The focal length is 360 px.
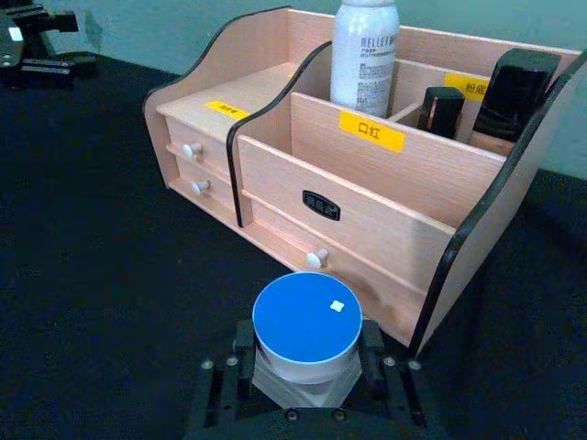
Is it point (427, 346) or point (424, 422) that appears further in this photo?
point (427, 346)

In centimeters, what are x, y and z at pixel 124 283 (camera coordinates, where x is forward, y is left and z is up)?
(27.1, 12.6, -4.8)

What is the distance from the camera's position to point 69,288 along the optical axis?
0.885ft

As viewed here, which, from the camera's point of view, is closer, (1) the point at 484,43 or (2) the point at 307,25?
(1) the point at 484,43

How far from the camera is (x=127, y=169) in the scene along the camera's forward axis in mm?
398

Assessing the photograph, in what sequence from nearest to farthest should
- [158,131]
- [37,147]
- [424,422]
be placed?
[424,422] < [158,131] < [37,147]

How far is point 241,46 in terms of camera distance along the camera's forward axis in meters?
0.355

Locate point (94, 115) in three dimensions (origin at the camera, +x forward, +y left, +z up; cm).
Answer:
(51.1, 28.0, 15.0)

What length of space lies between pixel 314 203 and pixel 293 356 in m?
0.109

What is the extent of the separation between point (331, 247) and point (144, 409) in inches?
5.84

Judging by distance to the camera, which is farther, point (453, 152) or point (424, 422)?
point (453, 152)

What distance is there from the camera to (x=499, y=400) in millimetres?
196

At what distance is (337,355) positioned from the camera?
0.143m

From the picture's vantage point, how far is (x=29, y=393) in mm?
210

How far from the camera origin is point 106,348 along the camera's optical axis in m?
0.230

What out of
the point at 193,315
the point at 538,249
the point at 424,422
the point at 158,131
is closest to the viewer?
the point at 424,422

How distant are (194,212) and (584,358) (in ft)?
0.998

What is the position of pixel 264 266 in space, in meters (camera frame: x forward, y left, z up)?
(0.281, 0.020, -0.036)

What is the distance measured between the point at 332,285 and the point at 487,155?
0.379 ft

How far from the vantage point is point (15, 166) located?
0.409 metres

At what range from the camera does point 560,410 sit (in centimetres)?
19.1

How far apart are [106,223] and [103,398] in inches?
6.61

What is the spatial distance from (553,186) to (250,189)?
0.290 m
